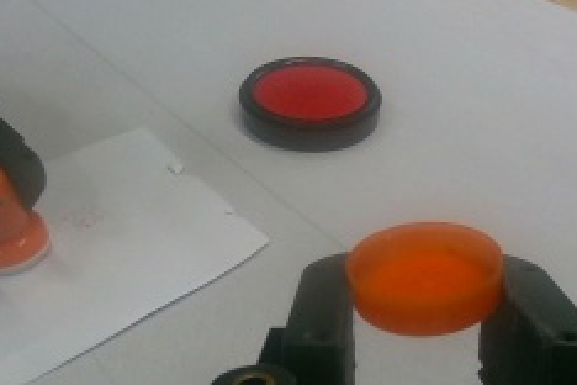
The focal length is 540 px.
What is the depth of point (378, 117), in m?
0.261
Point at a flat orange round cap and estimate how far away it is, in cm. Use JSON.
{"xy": [422, 270], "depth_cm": 10.7}
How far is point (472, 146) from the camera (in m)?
0.259
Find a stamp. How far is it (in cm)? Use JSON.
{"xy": [3, 233], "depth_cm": 17.4}
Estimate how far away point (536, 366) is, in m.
0.076
